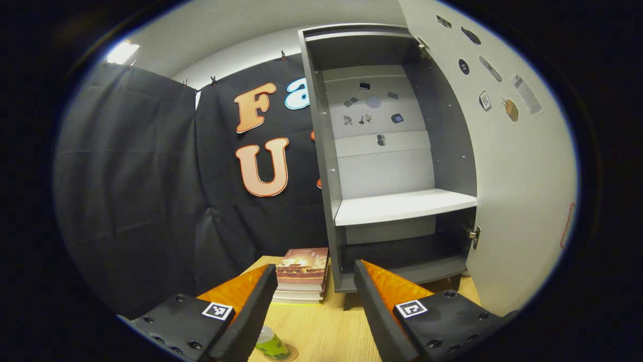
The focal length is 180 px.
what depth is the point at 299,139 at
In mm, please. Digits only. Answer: 812
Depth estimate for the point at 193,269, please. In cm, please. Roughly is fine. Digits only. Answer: 62
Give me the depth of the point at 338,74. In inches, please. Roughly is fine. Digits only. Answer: 24
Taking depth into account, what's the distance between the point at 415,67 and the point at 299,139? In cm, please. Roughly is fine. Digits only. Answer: 64
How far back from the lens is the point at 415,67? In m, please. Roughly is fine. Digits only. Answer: 0.45
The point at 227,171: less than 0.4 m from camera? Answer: no
